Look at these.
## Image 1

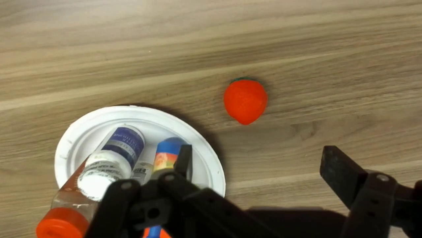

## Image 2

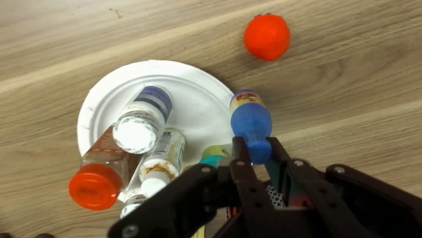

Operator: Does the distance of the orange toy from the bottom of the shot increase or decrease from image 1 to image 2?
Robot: increase
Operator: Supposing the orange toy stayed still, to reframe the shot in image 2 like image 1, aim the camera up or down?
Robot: up
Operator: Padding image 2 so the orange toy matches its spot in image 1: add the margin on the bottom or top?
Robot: top
